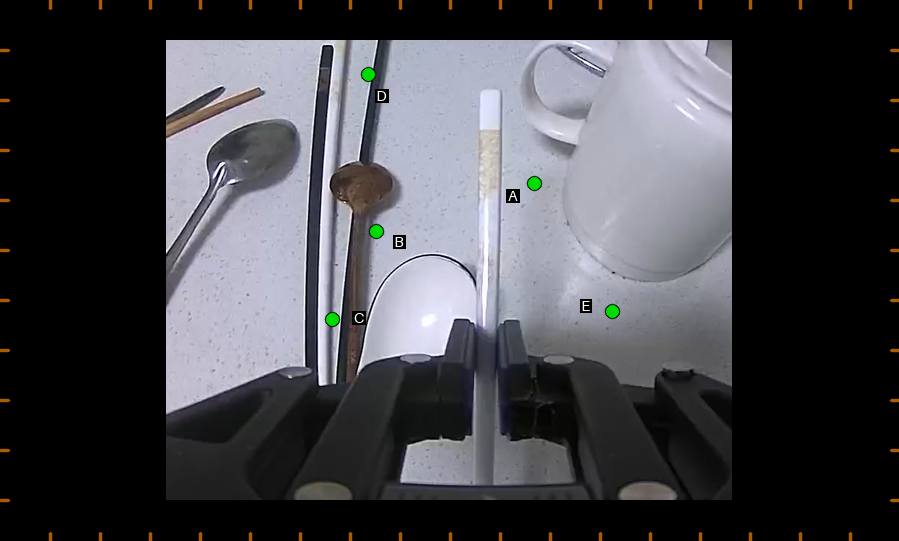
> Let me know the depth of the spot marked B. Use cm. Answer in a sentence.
The image puts the spot marked B at a depth of 26 cm.
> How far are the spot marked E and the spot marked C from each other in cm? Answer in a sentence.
The straight-line distance between the spot marked E and the spot marked C is 13 cm.
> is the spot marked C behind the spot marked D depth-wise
No.
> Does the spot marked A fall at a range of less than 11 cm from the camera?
No.
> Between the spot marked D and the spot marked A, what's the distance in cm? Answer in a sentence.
A straight line from the spot marked D to the spot marked A would be 12 cm long.
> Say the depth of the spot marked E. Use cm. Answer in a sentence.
Relative to the camera, the spot marked E sits at a depth of 25 cm.
